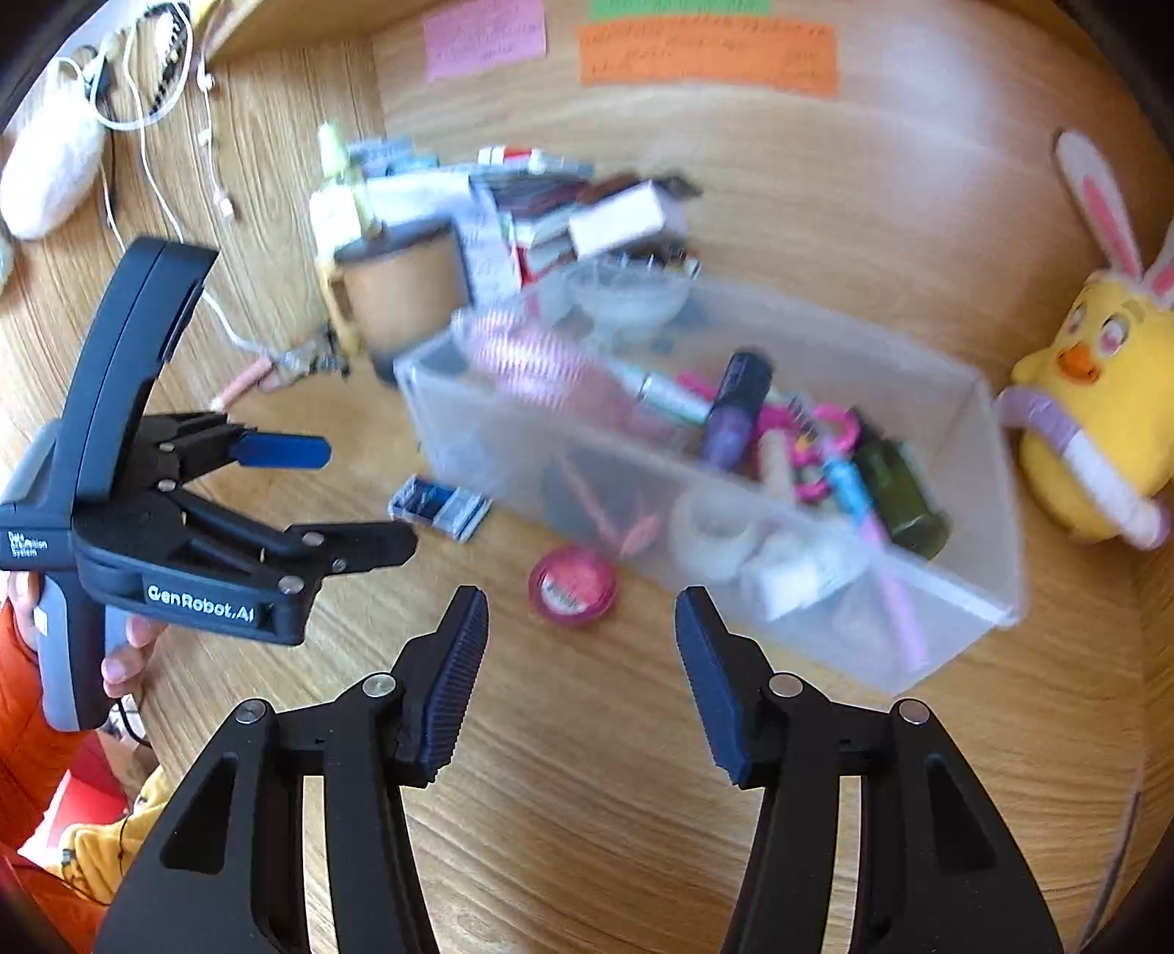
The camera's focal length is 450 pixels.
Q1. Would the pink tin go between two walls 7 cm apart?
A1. yes

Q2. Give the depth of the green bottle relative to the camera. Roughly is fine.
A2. 16 cm

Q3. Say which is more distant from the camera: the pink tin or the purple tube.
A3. the purple tube

